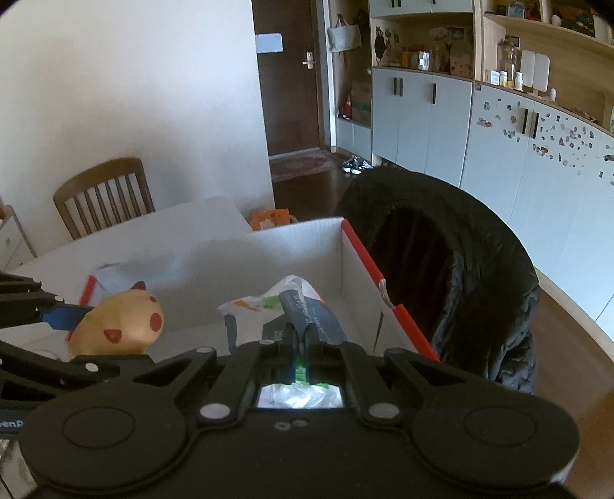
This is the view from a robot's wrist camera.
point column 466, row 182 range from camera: 158 centimeters
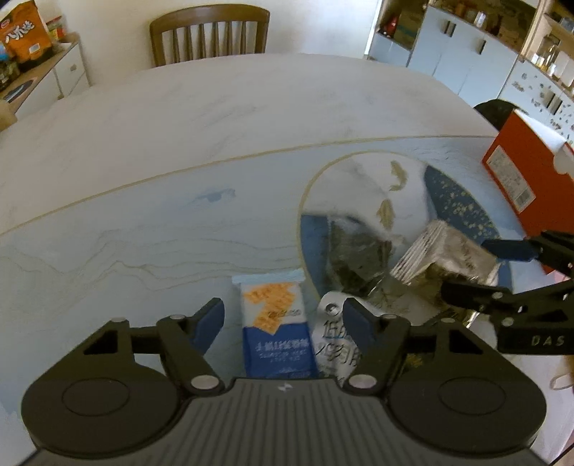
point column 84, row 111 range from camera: 30 centimeters
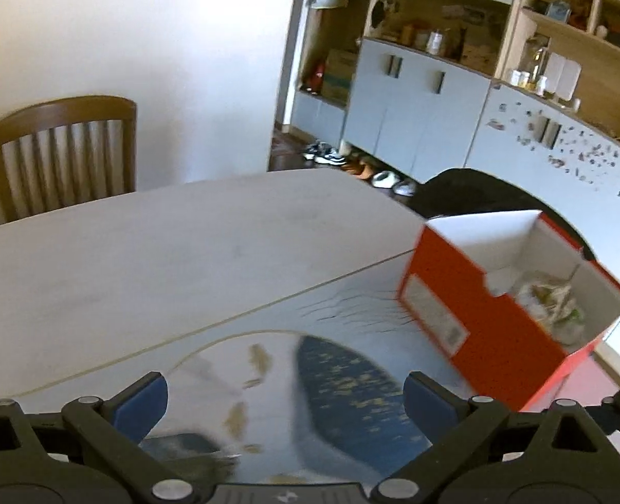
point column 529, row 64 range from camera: 180 centimeters
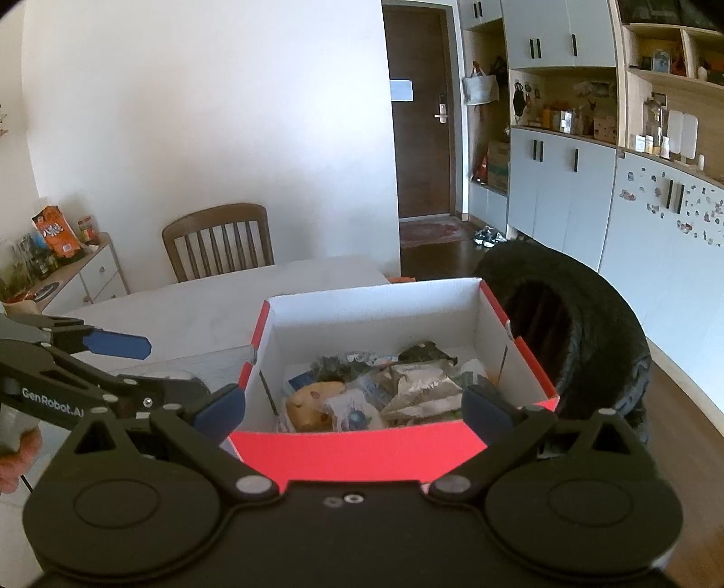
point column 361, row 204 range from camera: 139 centimeters
